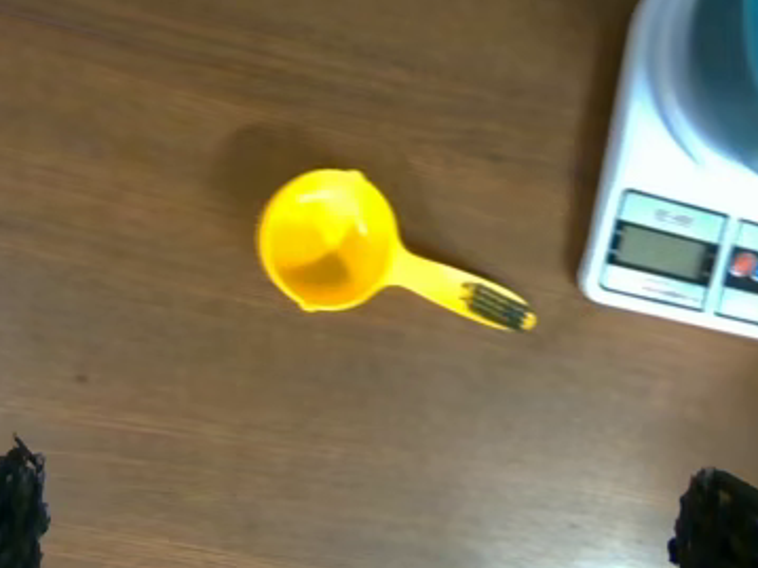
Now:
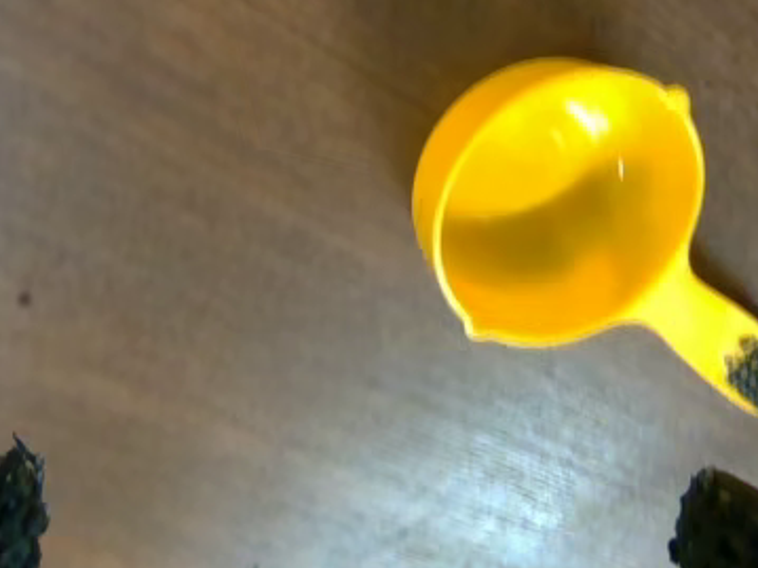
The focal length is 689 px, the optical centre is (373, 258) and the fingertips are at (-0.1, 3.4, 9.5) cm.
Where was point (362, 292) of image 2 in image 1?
[257, 323]
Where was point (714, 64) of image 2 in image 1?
[390, 160]
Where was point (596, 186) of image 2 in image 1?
[351, 230]
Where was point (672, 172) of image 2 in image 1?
[372, 207]
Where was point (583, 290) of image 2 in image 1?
[361, 278]
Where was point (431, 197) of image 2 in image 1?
[265, 255]
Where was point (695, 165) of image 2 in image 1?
[380, 200]
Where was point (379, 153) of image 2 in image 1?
[244, 249]
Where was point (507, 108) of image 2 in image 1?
[278, 199]
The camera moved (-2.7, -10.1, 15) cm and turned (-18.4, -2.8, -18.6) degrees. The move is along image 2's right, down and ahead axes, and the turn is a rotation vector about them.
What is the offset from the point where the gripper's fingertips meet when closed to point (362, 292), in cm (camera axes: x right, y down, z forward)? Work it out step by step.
Match in image 1: (257, 323)
Lens distortion: small
With the camera's turn undone = (257, 323) rotated by (18.4, 2.8, 18.6) degrees = (310, 67)
Shift in y = 67 - 292 = -225 px
Pixels from centre = 67 - 258 = -191 px
Depth = (focal length · move down - pixels from centre · move ahead) / shift = (689 · (-10.1) - (-191) · 15) / (-225) = (-6958.9 - (-2865)) / (-225) = -4093.9 / (-225) = 18.2 cm
Right of the camera = (x - centre x) · depth / focal length = (362 - 373) · 18.2 / 689 = -0.3 cm
Down from the camera = (y - centre y) · depth / focal length = (292 - 258) · 18.2 / 689 = 0.9 cm
Offset = (right, down, depth) - fingertips = (-0.3, 0.9, 18.2) - (-0.1, 3.4, 9.5) = (-0.2, -2.5, 8.7) cm
If I closed now, would that point be between the fingertips? no
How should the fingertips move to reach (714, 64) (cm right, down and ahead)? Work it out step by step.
Match in image 1: (390, 160)
Lens distortion: small
With the camera's turn undone = (390, 160) rotated by (18.4, 2.8, 18.6) degrees = (499, -64)
Shift in x = 499 - 714 = -215 px
Pixels from centre = 499 - 373 = 126 px
Depth = (focal length · move right - pixels from centre · move ahead) / shift = (689 · (-2.7) - 126 · 15) / (-215) = (-1860.3 - 1890) / (-215) = -3750.3 / (-215) = 17.4 cm
Right of the camera = (x - centre x) · depth / focal length = (714 - 373) · 17.4 / 689 = 8.6 cm
Down from the camera = (y - centre y) · depth / focal length = (64 - 258) · 17.4 / 689 = -4.9 cm
Offset = (right, down, depth) - fingertips = (8.6, -4.9, 17.4) - (-0.1, 3.4, 9.5) = (8.7, -8.3, 7.9) cm
If I closed now, would that point be between the fingertips? no
